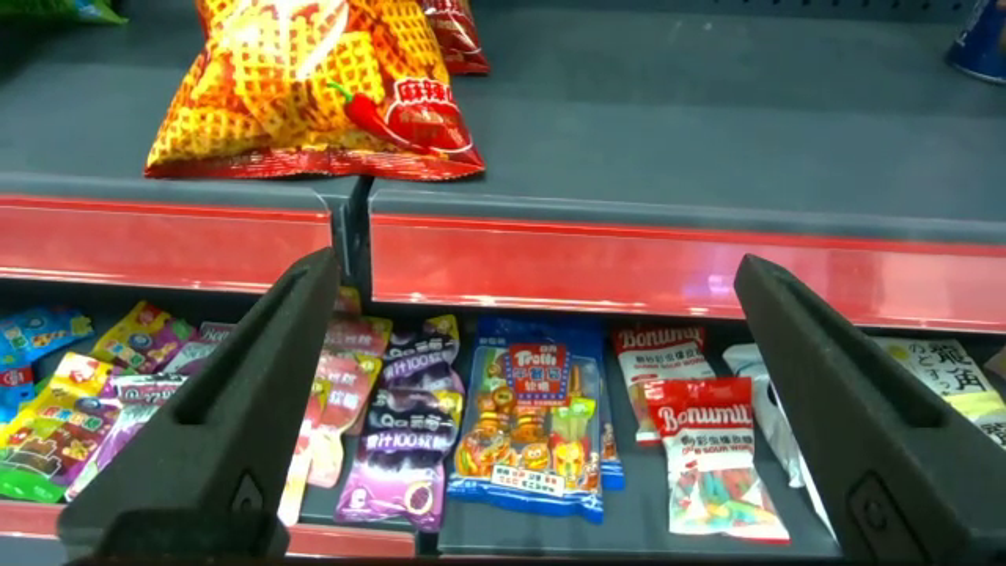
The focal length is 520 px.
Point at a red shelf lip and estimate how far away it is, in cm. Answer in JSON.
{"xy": [631, 250], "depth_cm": 20.1}
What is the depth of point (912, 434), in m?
0.075
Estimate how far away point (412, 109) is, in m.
0.203
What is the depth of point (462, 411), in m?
0.527
